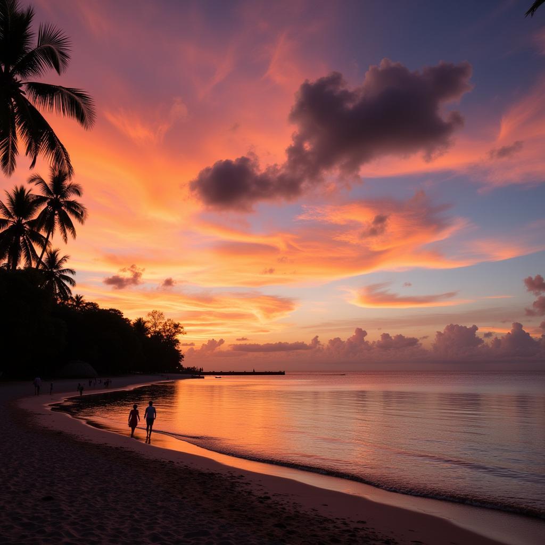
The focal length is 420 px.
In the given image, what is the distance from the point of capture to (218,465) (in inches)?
675

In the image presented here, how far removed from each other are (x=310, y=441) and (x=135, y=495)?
1598 cm

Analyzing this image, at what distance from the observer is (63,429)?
2302 cm

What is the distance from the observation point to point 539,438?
88.8 ft

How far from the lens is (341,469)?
58.1ft

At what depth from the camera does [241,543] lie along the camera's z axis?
26.5 feet

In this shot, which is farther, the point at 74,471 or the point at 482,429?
the point at 482,429

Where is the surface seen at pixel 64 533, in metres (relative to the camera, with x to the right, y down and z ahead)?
(-3.77, 4.72, 7.66)

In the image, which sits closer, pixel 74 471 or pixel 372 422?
pixel 74 471

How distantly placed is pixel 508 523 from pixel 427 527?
2966 mm

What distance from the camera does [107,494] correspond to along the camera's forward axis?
10.7 meters

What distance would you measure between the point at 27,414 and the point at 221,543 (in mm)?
25284

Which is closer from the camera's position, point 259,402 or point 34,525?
point 34,525

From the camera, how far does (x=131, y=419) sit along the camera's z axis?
2361 centimetres

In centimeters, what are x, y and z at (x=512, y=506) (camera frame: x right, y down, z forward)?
(760, 740, 1337)

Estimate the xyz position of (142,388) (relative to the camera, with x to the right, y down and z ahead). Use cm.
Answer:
(-2427, 2168, 7919)

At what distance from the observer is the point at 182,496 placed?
11.3m

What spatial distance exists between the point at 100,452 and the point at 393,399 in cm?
5046

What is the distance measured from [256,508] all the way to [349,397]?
2232 inches

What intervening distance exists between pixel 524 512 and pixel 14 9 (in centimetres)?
2607

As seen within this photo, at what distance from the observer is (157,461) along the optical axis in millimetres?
16344

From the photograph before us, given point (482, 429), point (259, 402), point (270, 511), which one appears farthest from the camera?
point (259, 402)

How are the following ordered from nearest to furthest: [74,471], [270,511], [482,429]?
[270,511], [74,471], [482,429]
